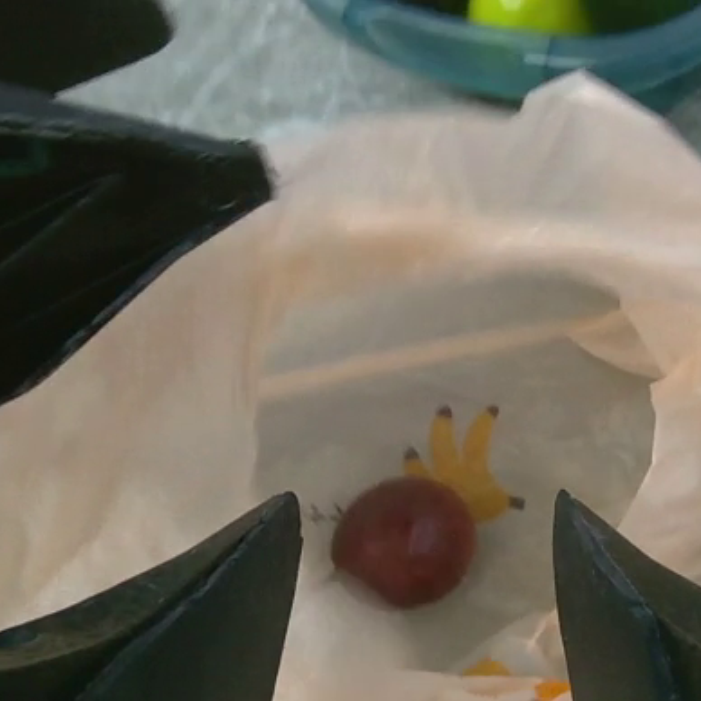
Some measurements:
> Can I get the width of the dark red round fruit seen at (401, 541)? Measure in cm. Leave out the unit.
6.2
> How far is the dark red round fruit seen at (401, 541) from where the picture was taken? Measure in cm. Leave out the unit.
31.7
